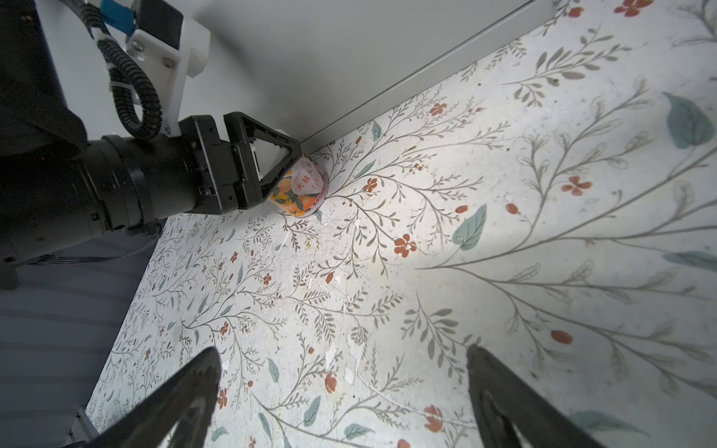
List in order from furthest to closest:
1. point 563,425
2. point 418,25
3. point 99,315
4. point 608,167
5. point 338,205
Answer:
point 99,315 → point 338,205 → point 418,25 → point 608,167 → point 563,425

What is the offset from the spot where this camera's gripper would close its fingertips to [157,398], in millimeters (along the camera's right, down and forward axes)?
(-50, -4, -26)

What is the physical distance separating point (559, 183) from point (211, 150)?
22.5cm

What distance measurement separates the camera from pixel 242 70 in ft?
0.823

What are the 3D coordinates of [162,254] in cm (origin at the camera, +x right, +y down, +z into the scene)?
(-44.9, 8.3, 61.6)

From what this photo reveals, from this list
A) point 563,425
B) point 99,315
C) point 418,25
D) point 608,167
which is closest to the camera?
point 563,425

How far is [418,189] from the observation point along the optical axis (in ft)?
0.702

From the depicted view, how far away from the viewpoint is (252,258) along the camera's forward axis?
0.342 m

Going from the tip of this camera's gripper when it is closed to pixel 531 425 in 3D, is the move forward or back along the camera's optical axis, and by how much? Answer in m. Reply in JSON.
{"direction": "back", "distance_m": 0.031}

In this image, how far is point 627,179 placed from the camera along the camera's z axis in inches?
5.19

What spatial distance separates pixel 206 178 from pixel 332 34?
15.5 centimetres

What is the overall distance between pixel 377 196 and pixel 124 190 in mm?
188

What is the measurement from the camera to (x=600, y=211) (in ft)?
0.440

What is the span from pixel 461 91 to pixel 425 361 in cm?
20.9

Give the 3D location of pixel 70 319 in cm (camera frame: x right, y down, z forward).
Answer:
(-63.2, 21.9, 57.5)

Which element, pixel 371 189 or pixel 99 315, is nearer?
pixel 371 189

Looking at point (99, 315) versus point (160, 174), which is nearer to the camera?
point (160, 174)

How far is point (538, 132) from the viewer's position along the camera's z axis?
6.67 inches

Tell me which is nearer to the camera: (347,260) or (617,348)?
(617,348)

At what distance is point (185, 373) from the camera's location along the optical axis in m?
0.078

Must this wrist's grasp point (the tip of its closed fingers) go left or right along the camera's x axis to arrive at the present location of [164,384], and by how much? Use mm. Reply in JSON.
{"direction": "left", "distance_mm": 52}

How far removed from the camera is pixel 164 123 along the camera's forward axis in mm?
185

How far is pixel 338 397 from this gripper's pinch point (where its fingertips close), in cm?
12.0

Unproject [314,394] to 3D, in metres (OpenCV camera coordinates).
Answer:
(-0.025, 0.133, 0.202)

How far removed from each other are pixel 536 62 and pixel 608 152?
90mm

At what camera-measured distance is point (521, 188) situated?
0.163 meters
